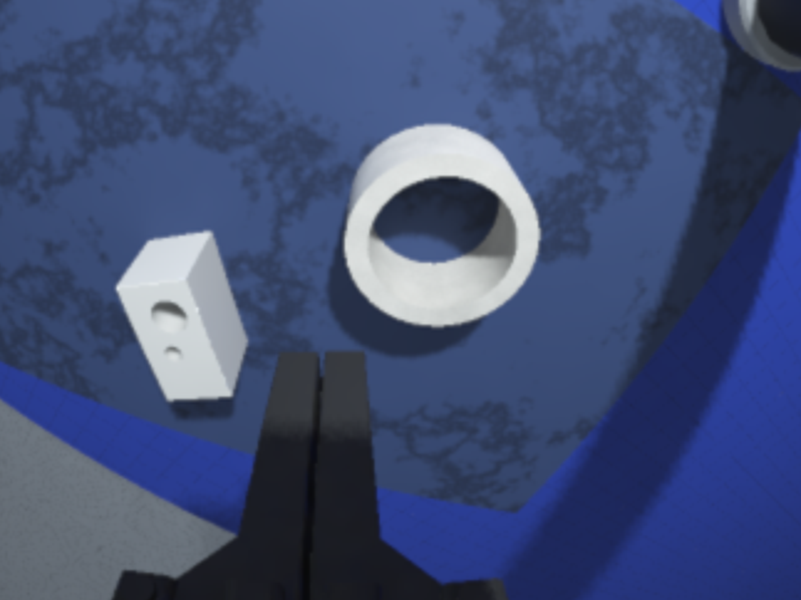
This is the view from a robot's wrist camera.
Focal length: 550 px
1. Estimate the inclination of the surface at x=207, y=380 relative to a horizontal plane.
1°
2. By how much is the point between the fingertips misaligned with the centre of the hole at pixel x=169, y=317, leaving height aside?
6 inches
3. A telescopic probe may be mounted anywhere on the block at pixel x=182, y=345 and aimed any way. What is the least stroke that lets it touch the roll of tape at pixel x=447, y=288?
3 inches
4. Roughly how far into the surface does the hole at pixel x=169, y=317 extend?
1 inch
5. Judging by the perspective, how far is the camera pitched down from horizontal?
56°
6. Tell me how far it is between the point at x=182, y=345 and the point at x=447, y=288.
6 inches
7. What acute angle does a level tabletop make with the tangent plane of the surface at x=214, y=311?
90°
